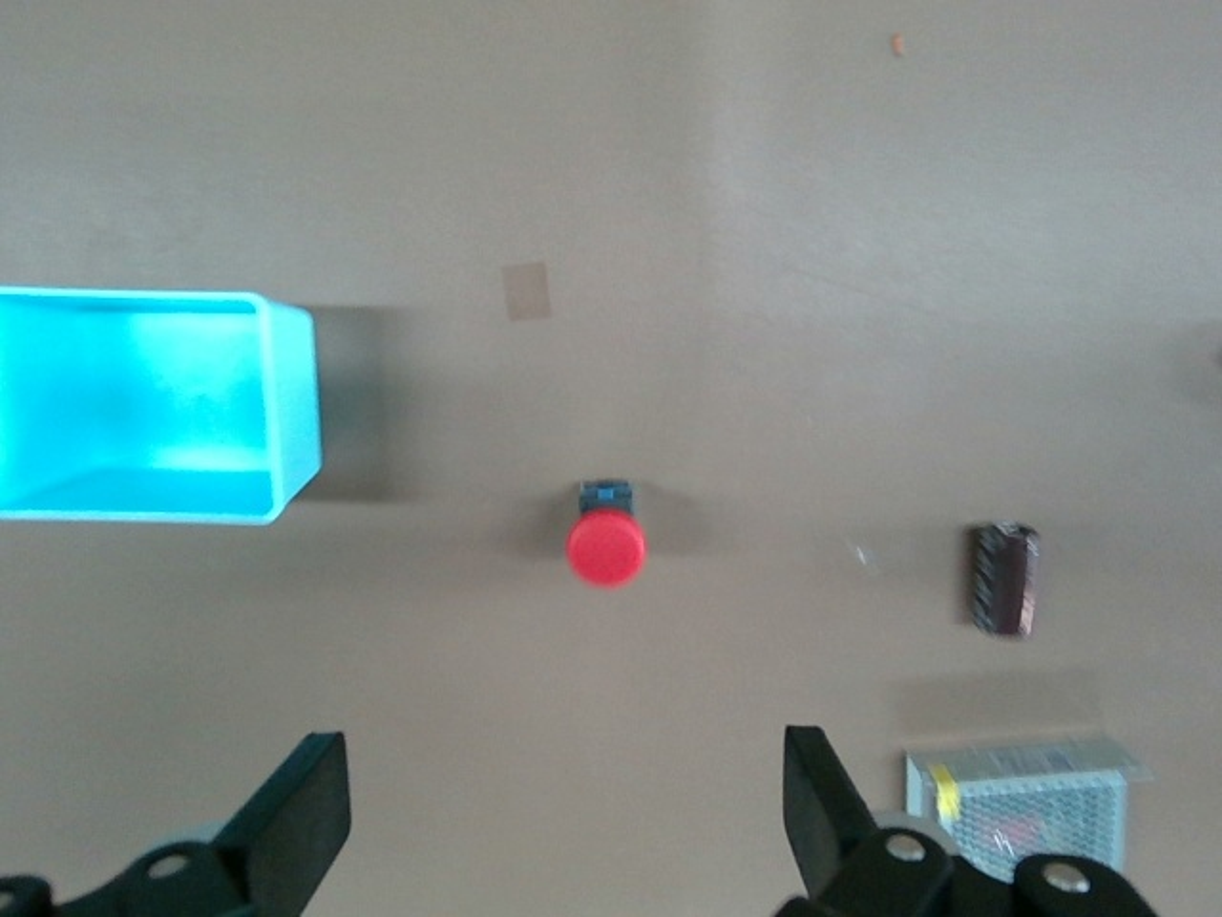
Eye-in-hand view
Tell me the width of the red button at 604,539 in the real world. Use millimetres. Format: JSON
Answer:
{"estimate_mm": 38}
Please tell me the depth of the red button at 604,539 as seen from the camera. Use millimetres. Format: JSON
Answer:
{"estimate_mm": 357}
